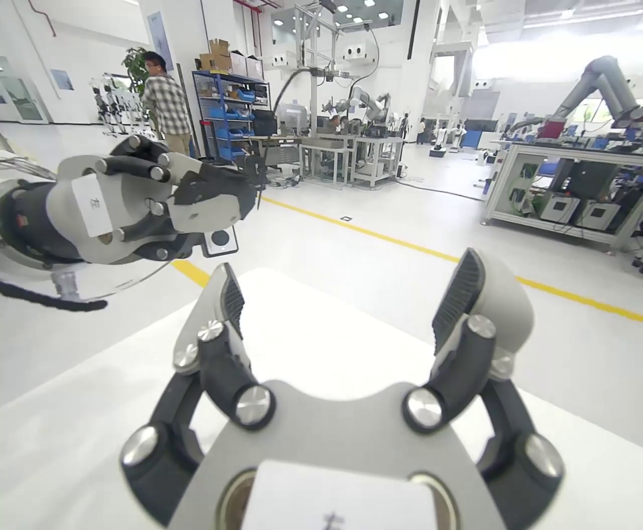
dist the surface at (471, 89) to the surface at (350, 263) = 6.13 m
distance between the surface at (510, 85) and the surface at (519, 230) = 4.96 m
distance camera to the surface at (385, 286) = 1.66 m
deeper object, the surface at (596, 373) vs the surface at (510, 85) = the surface at (510, 85)
